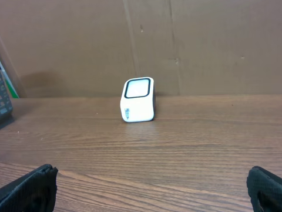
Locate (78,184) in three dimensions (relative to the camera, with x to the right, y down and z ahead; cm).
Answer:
(-11.4, 14.4, 36.0)

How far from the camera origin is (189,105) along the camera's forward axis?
563 millimetres

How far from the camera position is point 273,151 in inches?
13.11

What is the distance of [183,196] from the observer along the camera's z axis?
290 mm

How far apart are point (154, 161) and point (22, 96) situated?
34.96 inches

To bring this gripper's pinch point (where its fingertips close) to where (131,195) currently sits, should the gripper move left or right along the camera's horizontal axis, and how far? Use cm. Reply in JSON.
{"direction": "left", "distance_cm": 2.2}

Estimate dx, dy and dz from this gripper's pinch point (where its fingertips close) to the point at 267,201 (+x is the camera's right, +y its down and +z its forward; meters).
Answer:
(0.046, 0.007, -0.018)

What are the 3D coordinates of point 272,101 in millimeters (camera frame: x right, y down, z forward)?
(362, -12, 491)

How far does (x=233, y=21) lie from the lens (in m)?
0.489

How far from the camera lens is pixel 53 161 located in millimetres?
442

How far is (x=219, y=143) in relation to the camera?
38.2 centimetres

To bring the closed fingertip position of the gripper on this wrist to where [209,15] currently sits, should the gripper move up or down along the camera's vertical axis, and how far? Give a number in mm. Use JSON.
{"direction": "up", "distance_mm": 282}

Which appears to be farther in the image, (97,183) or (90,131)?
(90,131)

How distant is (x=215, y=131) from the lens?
0.425 metres

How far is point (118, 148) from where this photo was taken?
0.439 meters

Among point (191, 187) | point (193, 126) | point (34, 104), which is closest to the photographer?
point (191, 187)

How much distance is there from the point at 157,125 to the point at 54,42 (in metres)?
0.550

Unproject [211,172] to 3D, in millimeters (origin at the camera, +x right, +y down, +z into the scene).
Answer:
(122, 115, 321)

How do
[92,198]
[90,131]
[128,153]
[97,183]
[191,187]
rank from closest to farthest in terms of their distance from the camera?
1. [191,187]
2. [92,198]
3. [97,183]
4. [128,153]
5. [90,131]

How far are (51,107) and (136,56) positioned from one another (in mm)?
389

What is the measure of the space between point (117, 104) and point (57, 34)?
0.354 m

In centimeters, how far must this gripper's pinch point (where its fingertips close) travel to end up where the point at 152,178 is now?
26.0

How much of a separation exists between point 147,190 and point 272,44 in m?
0.484

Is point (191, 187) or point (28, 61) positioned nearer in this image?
point (191, 187)

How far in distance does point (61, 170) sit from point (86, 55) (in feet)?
1.492

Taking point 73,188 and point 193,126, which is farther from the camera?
point 193,126

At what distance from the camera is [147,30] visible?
1.939 feet
